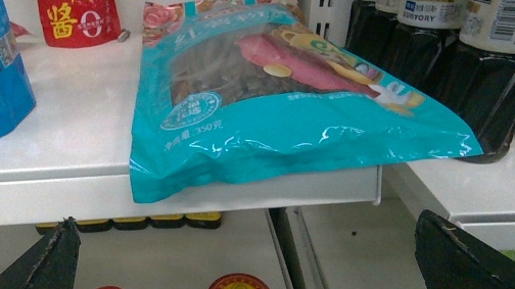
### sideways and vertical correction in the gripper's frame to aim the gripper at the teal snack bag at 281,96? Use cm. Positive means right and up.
[3.9, -3.5]

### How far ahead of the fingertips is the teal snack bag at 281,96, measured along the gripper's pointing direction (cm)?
16.6

